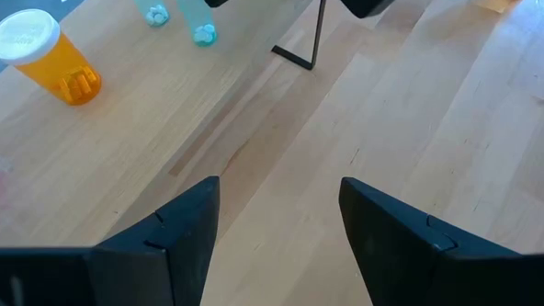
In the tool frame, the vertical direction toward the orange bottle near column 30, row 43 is up.
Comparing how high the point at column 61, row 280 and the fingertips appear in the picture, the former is lower.
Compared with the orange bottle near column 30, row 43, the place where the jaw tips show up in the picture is lower.
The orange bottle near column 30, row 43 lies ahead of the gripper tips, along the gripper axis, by 0.118m.
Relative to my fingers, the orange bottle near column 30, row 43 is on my left.
